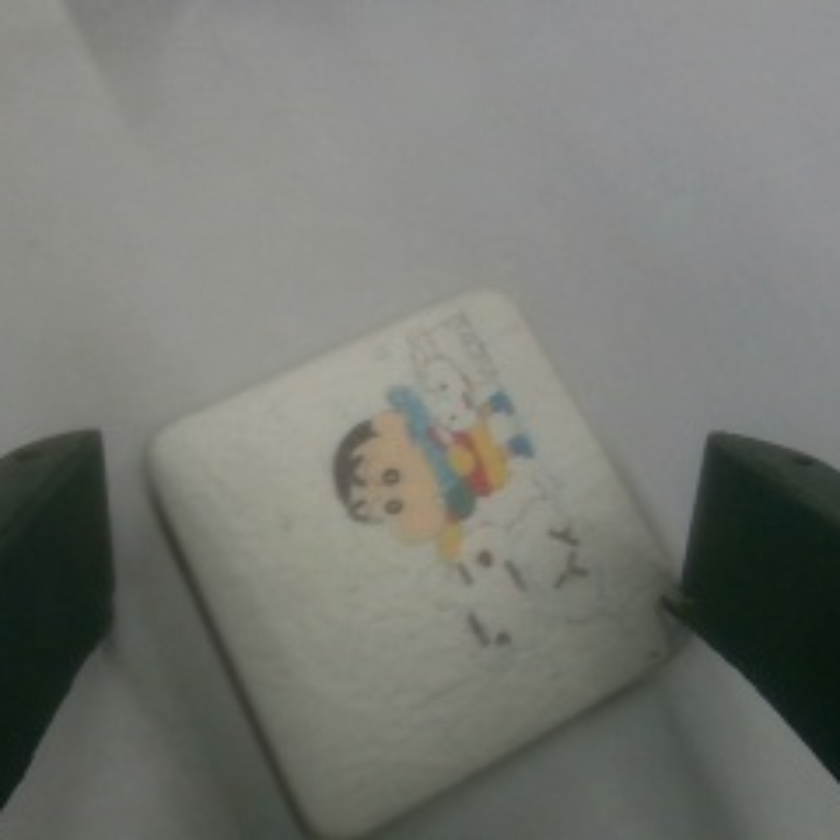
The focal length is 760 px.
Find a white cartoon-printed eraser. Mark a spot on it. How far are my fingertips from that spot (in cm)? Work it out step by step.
Where the fingertips would meet: pixel (387, 463), depth ≈ 11.2 cm
White cartoon-printed eraser: pixel (428, 568), depth ≈ 10.6 cm
Ahead = object depth - fingertip depth = 10.6 - 11.2 = -0.6 cm
Right of the fingertips ≈ 0.5 cm
Down from the fingertips ≈ 1.4 cm
Straight-line distance = sqrt(ahead^2 + right^2 + down^2) = sqrt((-0.6)^2 + 0.5^2 + 1.4^2) = 1.6 cm
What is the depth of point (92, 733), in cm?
10.1
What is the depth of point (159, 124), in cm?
12.6
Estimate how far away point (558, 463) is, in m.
0.110
